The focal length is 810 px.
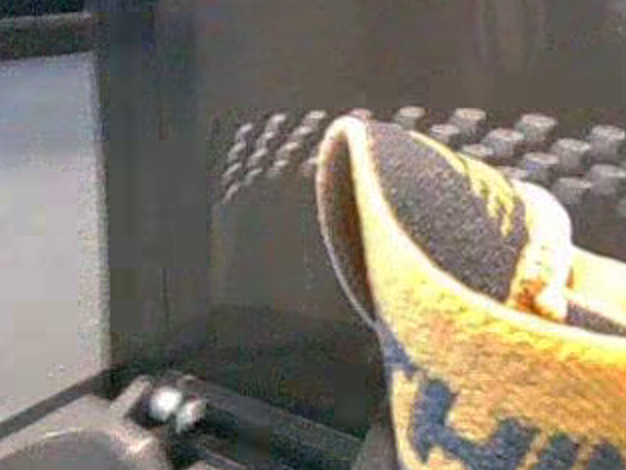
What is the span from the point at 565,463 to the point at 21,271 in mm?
560

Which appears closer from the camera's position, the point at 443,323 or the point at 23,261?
the point at 443,323

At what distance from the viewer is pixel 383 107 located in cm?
28.7

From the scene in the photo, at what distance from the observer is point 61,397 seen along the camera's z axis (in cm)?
42.0

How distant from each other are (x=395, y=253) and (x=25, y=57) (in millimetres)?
560

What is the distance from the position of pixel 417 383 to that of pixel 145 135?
33.9cm

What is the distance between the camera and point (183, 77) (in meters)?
0.358

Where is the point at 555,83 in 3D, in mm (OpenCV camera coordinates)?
(75, -47, 243)

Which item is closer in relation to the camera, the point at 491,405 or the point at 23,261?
the point at 491,405

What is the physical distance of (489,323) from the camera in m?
0.056

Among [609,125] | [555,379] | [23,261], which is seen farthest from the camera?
[23,261]

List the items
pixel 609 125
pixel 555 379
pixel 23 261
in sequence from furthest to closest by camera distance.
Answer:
pixel 23 261, pixel 609 125, pixel 555 379

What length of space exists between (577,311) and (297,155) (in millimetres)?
266

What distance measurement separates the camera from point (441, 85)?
26.9 cm

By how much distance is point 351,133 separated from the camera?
0.237 feet

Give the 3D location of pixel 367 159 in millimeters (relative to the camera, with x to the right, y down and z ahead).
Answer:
(5, -7, 69)

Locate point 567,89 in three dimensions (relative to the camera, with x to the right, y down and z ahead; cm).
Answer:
(7.8, -4.5, 24.2)

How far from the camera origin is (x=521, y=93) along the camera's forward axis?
0.823 feet

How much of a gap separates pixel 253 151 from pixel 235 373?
4.26 inches

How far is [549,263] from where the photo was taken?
0.067 m

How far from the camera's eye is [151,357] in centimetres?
41.9

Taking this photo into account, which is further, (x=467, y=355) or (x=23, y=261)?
(x=23, y=261)

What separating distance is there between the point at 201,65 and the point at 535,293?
0.302 metres
